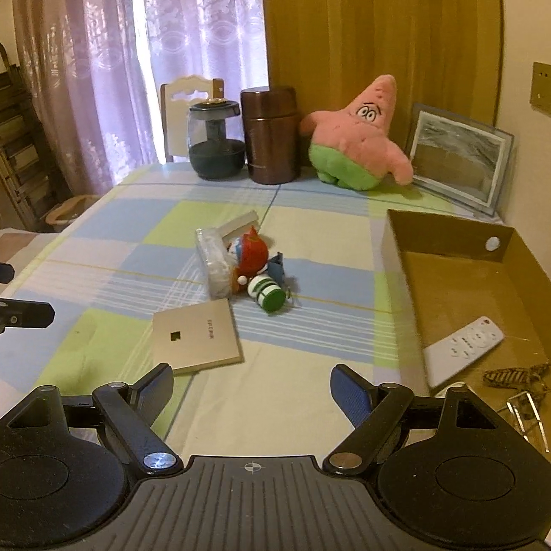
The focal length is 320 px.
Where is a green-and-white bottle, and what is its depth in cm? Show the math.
Location: (266, 293)
Opposite edges: (252, 278), (281, 308)
Apparent span = √((281 - 252)² + (308 - 278)²) = 42 px
True span ≈ 4.5 cm
Depth = focal length × true span / apparent span = 320 × 4.5 / 42 = 34.3 cm
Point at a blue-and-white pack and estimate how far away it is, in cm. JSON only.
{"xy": [215, 263], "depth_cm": 34.5}
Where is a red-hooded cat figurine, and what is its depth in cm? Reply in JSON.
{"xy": [249, 254], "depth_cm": 34.3}
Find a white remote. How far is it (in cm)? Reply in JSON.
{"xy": [463, 343], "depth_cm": 26.6}
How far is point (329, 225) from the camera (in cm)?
48.0
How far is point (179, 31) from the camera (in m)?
1.117
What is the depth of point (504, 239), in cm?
35.3
